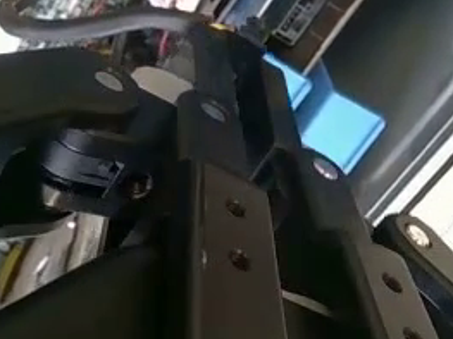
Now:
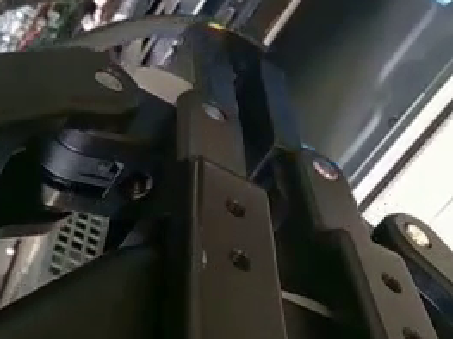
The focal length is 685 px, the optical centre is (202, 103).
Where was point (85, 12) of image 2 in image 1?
out of view
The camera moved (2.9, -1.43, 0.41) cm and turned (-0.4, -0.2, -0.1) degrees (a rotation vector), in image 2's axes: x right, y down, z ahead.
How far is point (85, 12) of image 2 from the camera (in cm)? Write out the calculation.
Same point in image 1: out of view, so can't triangulate
Depth by eye ≈ 28.9 cm
